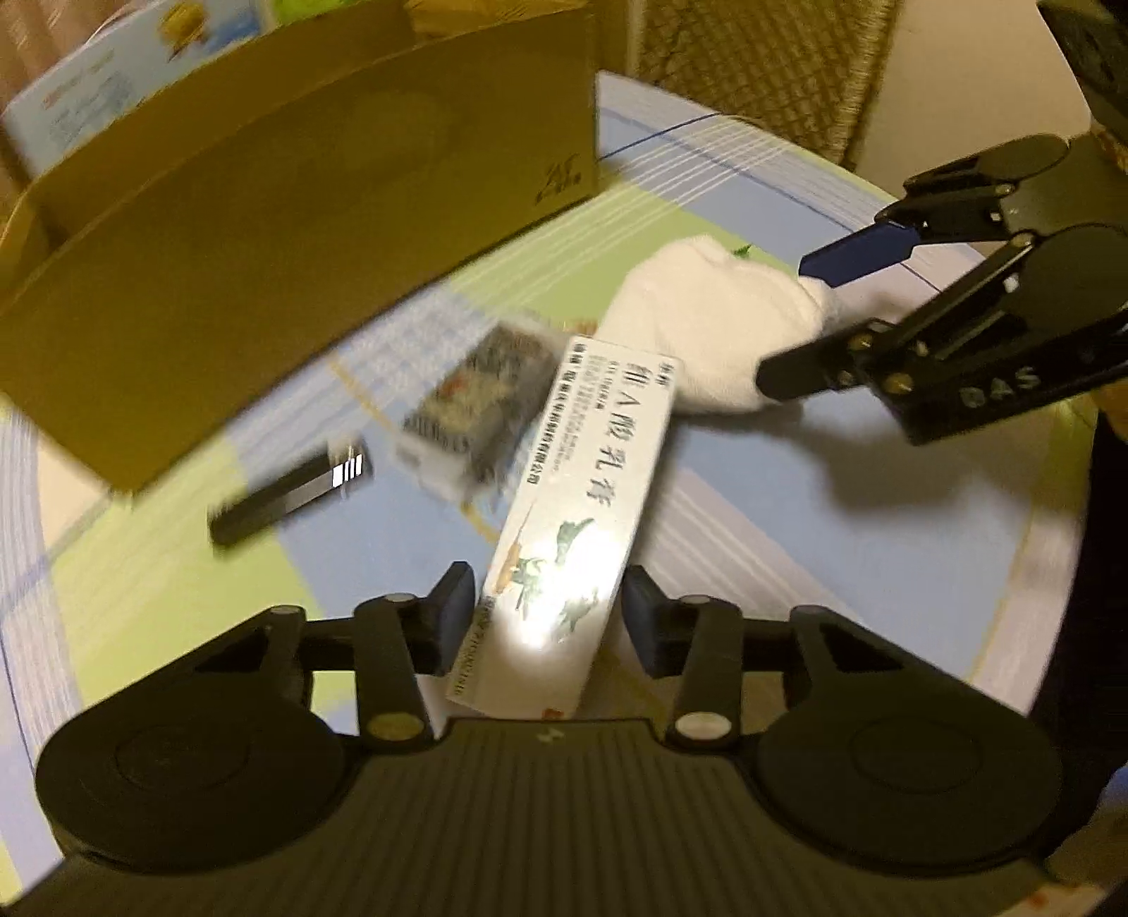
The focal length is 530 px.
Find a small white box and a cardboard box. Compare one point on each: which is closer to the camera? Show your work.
Small white box: pixel (534, 635), depth ≈ 13.8 cm
Cardboard box: pixel (326, 166), depth ≈ 17.9 cm
Depths: 13.8 < 17.9
Closer to the camera: small white box
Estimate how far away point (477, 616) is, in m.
0.142
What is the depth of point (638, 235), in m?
0.285
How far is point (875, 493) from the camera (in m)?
0.193
